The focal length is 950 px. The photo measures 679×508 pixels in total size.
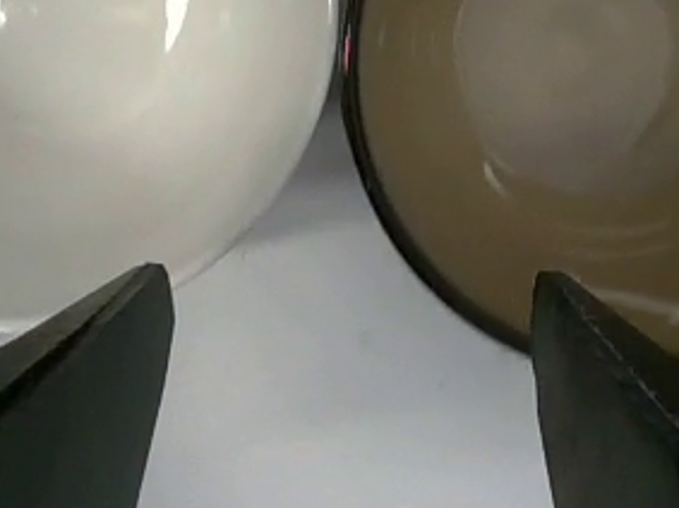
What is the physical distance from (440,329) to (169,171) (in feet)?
0.281

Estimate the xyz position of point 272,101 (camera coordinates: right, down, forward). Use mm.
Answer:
(-13, -30, 183)

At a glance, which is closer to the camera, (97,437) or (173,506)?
(97,437)

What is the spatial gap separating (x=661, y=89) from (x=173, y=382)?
141 mm

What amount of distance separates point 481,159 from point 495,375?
6.3 cm

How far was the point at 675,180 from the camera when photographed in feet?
0.717

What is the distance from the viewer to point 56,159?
21.4 centimetres

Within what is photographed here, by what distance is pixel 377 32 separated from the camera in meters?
0.171

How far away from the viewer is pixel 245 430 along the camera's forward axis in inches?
9.83

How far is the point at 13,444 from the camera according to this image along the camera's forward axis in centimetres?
9.0

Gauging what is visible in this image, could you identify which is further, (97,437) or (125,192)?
(125,192)

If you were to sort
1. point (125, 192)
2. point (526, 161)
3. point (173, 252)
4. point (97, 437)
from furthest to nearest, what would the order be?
1. point (526, 161)
2. point (125, 192)
3. point (173, 252)
4. point (97, 437)

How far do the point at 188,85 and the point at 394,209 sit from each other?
7.3 cm

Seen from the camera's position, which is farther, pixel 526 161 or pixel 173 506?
pixel 173 506

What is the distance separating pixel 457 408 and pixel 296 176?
0.076 m

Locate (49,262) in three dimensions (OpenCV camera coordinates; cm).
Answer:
(-5.6, 0.1, 18.7)

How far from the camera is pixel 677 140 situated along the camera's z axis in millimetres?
221

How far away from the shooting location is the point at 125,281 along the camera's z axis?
0.445 feet

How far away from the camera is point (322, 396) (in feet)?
0.820

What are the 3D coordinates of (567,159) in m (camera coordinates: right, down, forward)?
(0.056, -0.023, 0.227)

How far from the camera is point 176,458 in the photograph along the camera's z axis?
0.820 feet

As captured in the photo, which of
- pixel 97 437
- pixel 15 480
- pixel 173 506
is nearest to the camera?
pixel 15 480

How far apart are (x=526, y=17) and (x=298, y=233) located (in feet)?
0.253
